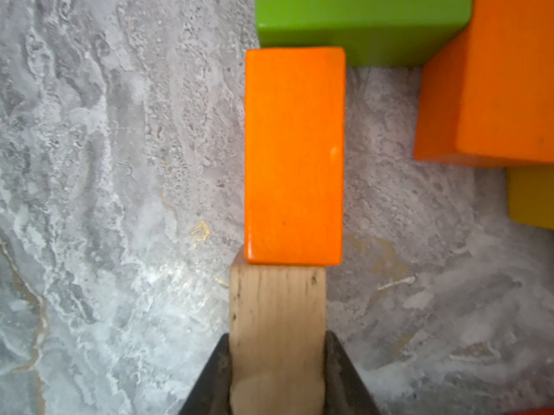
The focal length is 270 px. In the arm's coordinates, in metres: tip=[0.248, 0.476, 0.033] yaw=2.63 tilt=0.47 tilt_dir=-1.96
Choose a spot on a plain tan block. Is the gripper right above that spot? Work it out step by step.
Plain tan block: pixel (277, 317)
Going straight down, the gripper lands at: (282, 349)
Offset right in the picture ≈ -0.001 m
Offset up in the picture ≈ 0.017 m
Picture right, in the arm's axes = (cos(yaw), sin(yaw)) = (cos(2.63), sin(2.63)) = (-0.872, 0.490)
Picture up, in the arm's axes = (-sin(yaw), cos(yaw)) = (-0.490, -0.872)
Move = offset right · picture right + offset up · picture up = -0.001 · (-0.872, 0.490) + 0.017 · (-0.490, -0.872) = (-0.007, -0.015) m
Goal = tip + move = (0.248, 0.476) + (-0.007, -0.015) = (0.241, 0.461) m
Length of the move = √((-0.007)² + (-0.015)²) = 0.017 m
Lined up (within 0.02 m)? 0.017 < 0.02, so yes
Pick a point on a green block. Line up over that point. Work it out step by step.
Green block: pixel (362, 2)
Going straight down, the gripper lands at: (282, 349)
Offset right in the picture ≈ 0.022 m
Offset up in the picture ≈ 0.100 m
Picture right, in the arm's axes = (cos(yaw), sin(yaw)) = (cos(2.63), sin(2.63)) = (-0.872, 0.490)
Picture up, in the arm's axes = (-sin(yaw), cos(yaw)) = (-0.490, -0.872)
Move = offset right · picture right + offset up · picture up = 0.022 · (-0.872, 0.490) + 0.100 · (-0.490, -0.872) = (-0.068, -0.076) m
Goal = tip + move = (0.248, 0.476) + (-0.068, -0.076) = (0.180, 0.400) m
Length of the move = √((-0.068)² + (-0.076)²) = 0.102 m
Lined up to begin with (within 0.02 m)? 0.102 ≥ 0.02, so no
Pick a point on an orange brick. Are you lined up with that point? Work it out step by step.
Orange brick: pixel (293, 155)
Going straight down, the gripper lands at: (282, 349)
Offset right in the picture ≈ 0.003 m
Offset up in the picture ≈ 0.061 m
Picture right, in the arm's axes = (cos(yaw), sin(yaw)) = (cos(2.63), sin(2.63)) = (-0.872, 0.490)
Picture up, in the arm's axes = (-sin(yaw), cos(yaw)) = (-0.490, -0.872)
Move = offset right · picture right + offset up · picture up = 0.003 · (-0.872, 0.490) + 0.061 · (-0.490, -0.872) = (-0.033, -0.052) m
Goal = tip + move = (0.248, 0.476) + (-0.033, -0.052) = (0.215, 0.424) m
Length of the move = √((-0.033)² + (-0.052)²) = 0.062 m
Lined up (within 0.02 m)? 0.062 ≥ 0.02, so no
